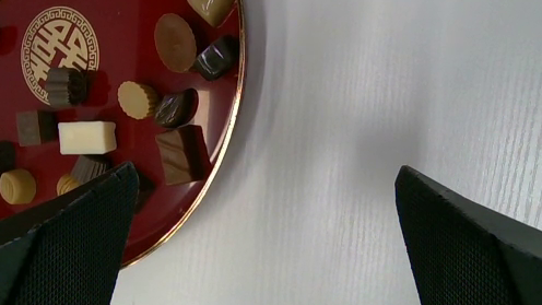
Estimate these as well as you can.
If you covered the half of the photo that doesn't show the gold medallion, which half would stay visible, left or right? Left
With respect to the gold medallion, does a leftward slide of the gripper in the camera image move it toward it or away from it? Toward it
